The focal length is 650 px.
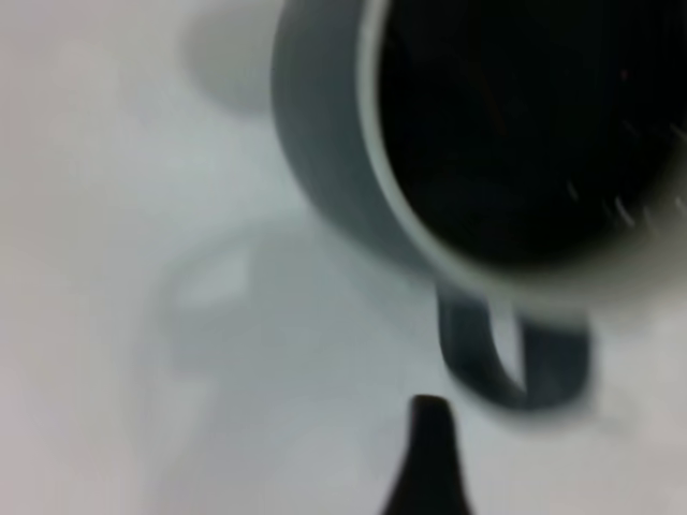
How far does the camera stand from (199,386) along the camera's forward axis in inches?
8.26

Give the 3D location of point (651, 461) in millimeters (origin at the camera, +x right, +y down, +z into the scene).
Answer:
(119, 76, 251)

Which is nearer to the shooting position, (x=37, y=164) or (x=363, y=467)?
(x=37, y=164)

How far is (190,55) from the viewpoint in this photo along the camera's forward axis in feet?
0.606

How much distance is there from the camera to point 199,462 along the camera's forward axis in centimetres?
21.6

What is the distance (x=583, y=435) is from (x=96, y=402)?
171 millimetres

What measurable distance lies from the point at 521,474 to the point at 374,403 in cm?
6.5

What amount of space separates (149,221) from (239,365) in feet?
0.177

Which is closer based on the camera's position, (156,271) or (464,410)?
(156,271)

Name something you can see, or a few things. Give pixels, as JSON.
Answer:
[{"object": "cup", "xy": [344, 182]}]

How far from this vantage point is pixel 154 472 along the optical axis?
214 millimetres

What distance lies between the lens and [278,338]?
21.1cm

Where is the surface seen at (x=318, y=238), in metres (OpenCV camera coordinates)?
(-0.006, -0.008, 0.205)

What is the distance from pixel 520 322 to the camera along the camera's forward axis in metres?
0.228

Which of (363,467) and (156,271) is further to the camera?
(363,467)

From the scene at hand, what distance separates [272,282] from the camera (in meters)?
0.206

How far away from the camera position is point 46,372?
0.655 feet
